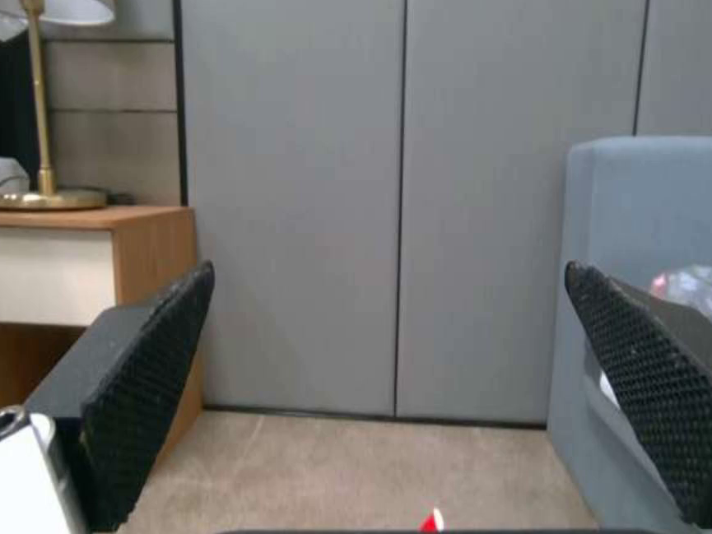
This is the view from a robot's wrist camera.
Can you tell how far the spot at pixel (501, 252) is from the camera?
Approx. 103.8cm
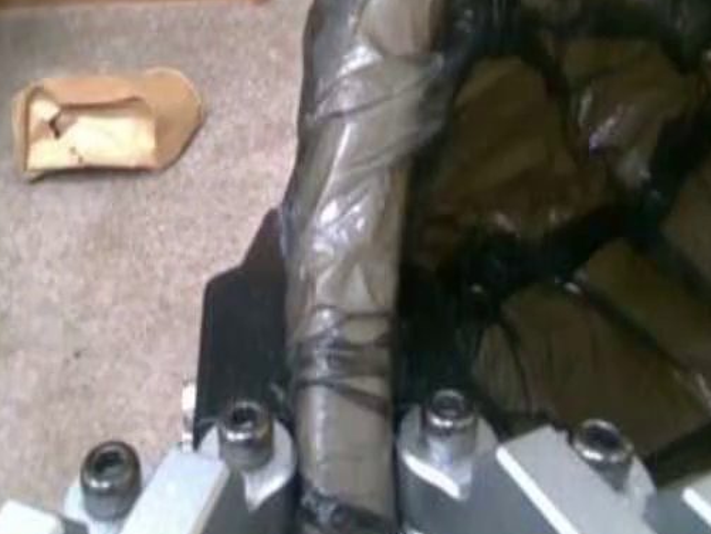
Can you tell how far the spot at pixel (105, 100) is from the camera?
Approx. 70.8cm
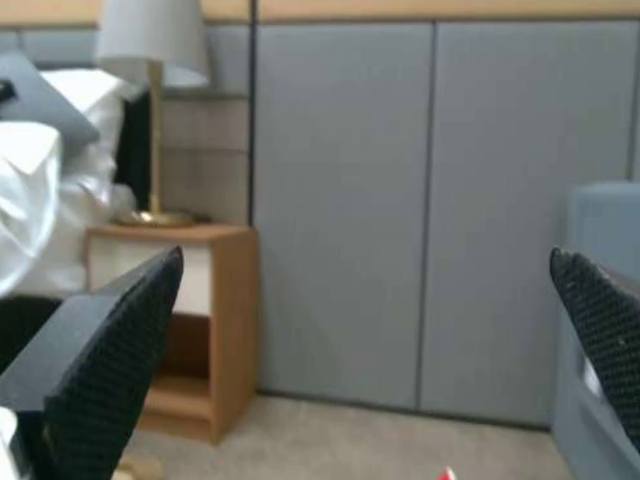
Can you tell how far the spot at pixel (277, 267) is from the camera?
Approx. 145.8cm
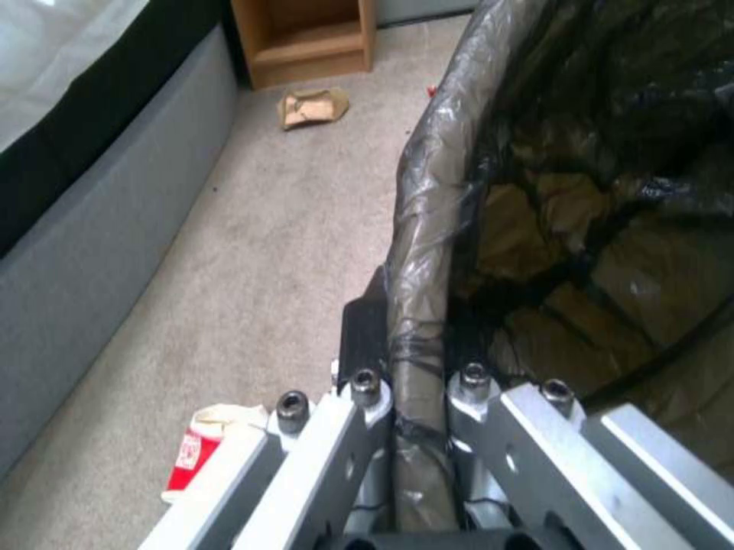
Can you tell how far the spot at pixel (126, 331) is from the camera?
Approx. 69.6cm
